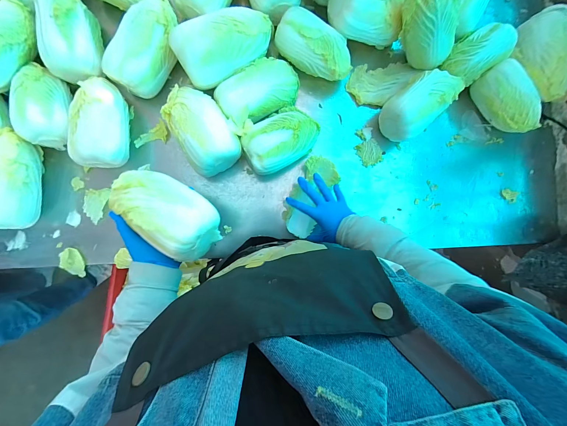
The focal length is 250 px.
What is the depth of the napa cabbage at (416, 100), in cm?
52.9
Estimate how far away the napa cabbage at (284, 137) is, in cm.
51.0
